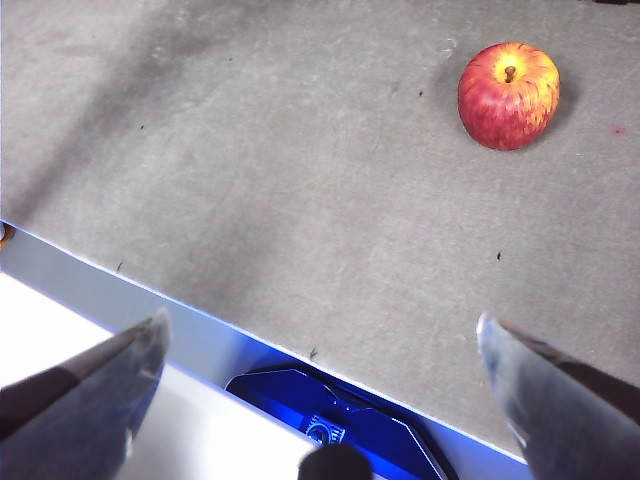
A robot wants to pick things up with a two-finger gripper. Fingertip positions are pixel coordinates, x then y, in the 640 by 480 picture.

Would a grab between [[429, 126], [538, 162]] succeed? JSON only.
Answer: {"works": false, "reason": "slips"}

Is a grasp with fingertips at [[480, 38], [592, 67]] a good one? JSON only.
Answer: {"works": false, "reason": "slips"}

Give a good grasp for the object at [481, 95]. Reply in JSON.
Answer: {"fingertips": [[444, 101], [572, 102]]}

